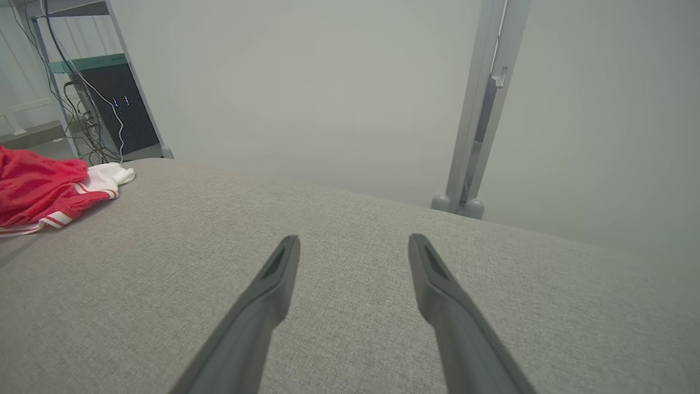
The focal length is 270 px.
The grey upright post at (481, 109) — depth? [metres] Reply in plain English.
The depth is 0.51 m.
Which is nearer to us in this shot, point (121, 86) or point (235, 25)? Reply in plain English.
I'd say point (235, 25).
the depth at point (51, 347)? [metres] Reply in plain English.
Depth: 0.19 m.
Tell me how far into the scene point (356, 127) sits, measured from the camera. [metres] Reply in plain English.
The camera is 0.62 m from point (356, 127).
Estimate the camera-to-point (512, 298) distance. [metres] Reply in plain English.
0.22 m, roughly.
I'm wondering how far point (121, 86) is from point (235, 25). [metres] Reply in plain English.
I'd say 1.41 m.
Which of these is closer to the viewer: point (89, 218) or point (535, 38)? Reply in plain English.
The closer one is point (89, 218).
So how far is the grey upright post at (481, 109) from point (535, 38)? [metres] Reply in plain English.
Approximately 0.13 m.
